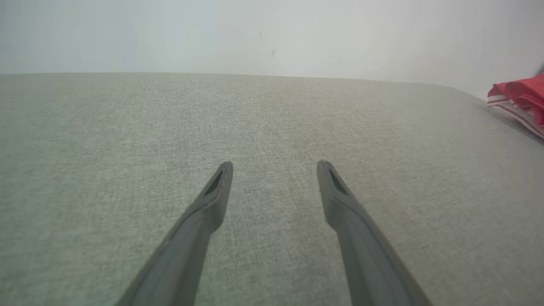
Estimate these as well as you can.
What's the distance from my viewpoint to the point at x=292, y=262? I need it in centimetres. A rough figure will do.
About 10 centimetres from the camera.
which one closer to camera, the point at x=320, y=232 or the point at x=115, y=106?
The closer one is the point at x=320, y=232.
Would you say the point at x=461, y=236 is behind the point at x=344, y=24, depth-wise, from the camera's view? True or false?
false
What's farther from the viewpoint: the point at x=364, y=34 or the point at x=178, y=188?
The point at x=364, y=34, it's more distant.
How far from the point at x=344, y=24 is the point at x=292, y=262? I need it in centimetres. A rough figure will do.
Close to 58 centimetres.
